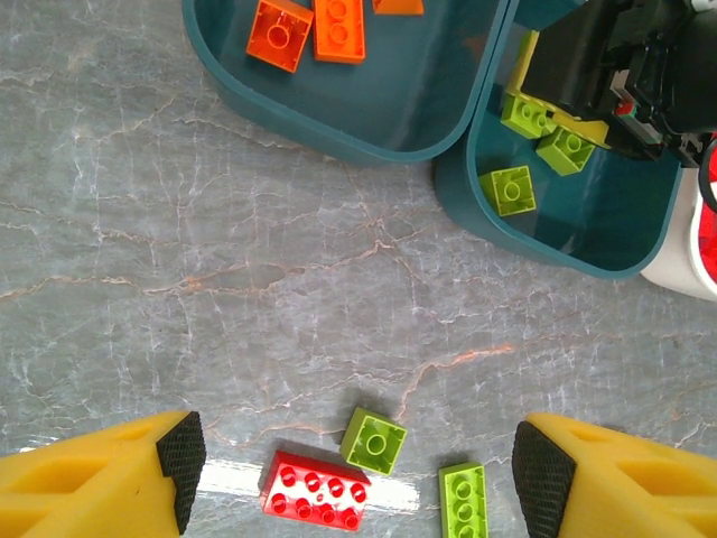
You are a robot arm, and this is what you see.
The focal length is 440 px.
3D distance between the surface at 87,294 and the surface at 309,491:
18 centimeters
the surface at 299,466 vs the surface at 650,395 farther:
the surface at 650,395
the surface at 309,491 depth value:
27 centimeters
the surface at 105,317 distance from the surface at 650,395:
43 centimeters
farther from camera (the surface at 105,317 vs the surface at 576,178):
the surface at 576,178
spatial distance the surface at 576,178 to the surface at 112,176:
34 centimeters
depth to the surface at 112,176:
25 centimeters
